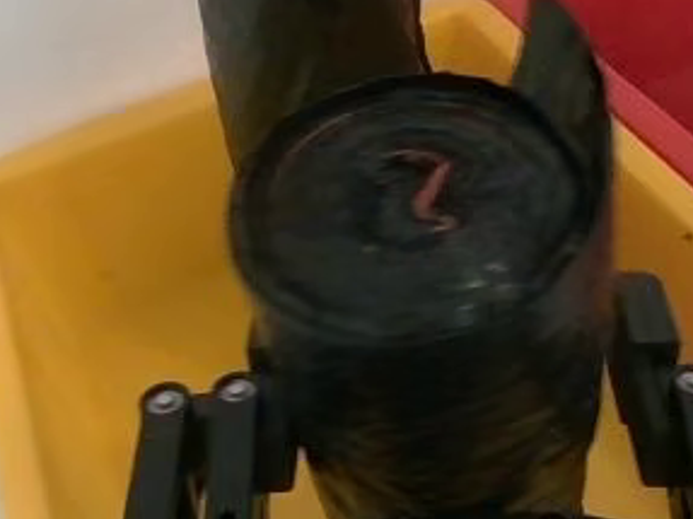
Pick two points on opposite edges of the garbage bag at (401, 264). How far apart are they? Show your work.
True size ~ 4.2 cm
Opposite edges: (242, 275), (608, 251)
Apparent size = sqrt((608 - 242)**2 + (275 - 251)**2) = 367 px
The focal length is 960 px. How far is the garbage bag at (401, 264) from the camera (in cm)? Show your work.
Distance from the camera = focal length * true size / apparent size = 960 * 4.2 / 367 = 11.0 cm
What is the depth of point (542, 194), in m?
0.109
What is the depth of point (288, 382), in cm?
11.9
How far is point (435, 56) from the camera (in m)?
0.322
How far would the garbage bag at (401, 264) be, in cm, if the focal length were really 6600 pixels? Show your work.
Distance from the camera = focal length * true size / apparent size = 6600 * 4.2 / 367 = 75.5 cm
